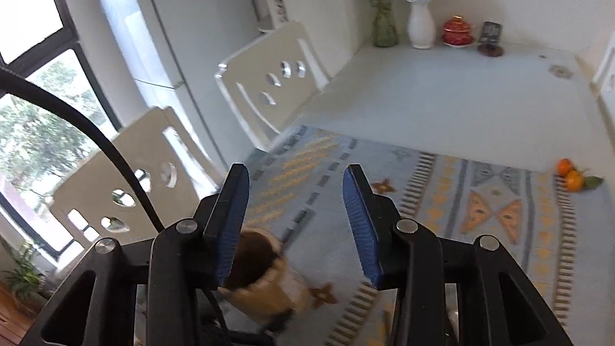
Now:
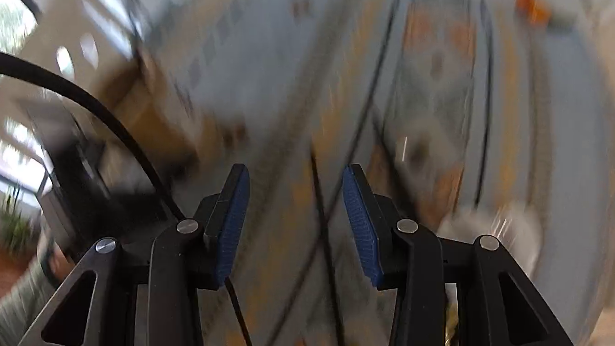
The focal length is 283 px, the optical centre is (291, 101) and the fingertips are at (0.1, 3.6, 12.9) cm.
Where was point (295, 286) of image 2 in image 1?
out of view
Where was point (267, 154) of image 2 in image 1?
[349, 319]
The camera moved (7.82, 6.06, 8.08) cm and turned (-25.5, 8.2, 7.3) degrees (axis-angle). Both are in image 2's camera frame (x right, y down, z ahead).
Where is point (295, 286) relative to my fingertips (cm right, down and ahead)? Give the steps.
In image 1: out of view, so can't triangulate
Depth ~ 21.5 cm
Right of the camera ~ 0.4 cm
Down from the camera ~ 16.7 cm
From the fingertips = (right, down, depth) - fingertips = (0.4, 16.7, 21.5) - (0.1, 3.6, 12.9) = (0.3, 13.1, 8.6) cm
Is that point where the fingertips would close? no
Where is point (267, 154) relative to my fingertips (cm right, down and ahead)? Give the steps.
In image 1: (349, 319)
Lens distortion: too large to triangulate
Depth ~ 29.0 cm
Right of the camera = (x - centre x) * depth / focal length = (267 - 291) * 29.0 / 283 = -2.5 cm
Down from the camera = (y - centre y) * depth / focal length = (154 - 101) * 29.0 / 283 = 5.4 cm
From the fingertips = (right, down, depth) - fingertips = (-2.5, 5.4, 29.0) - (0.1, 3.6, 12.9) = (-2.6, 1.8, 16.1) cm
Is that point where the fingertips would close? no
